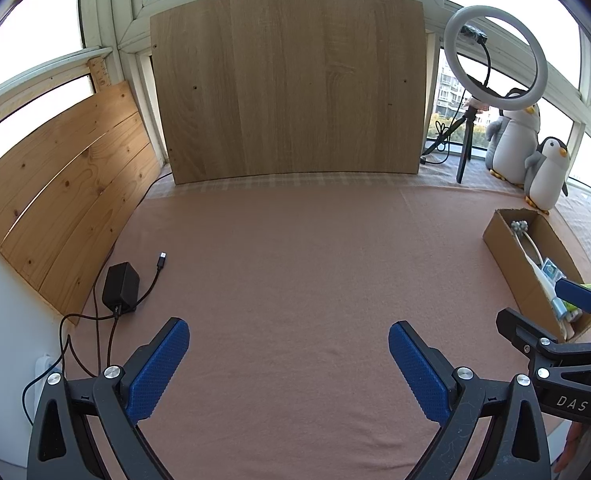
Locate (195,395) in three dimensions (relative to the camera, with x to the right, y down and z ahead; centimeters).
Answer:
(-11.7, 18.3, 22.7)

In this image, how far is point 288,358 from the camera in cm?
26.3

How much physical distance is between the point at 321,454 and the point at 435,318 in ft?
0.748

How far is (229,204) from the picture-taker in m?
0.471

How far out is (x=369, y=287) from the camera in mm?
326

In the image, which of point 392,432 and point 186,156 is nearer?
point 392,432

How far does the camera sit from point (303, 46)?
1.239ft

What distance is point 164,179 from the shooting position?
0.578 meters

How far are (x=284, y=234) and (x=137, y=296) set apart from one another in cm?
26.8

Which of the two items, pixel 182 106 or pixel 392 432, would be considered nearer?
pixel 392 432

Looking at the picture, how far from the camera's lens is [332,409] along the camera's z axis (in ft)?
0.714

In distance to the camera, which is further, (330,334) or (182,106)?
(182,106)

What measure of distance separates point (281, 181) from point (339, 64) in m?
0.290

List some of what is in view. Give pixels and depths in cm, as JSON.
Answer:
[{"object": "black power adapter", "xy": [120, 287], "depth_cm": 28.4}]

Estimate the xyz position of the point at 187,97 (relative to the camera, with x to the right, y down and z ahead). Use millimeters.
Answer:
(-232, -313, 429)

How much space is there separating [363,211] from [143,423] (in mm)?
487

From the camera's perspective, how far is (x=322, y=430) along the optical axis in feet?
0.659

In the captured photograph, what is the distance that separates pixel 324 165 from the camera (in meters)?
0.535
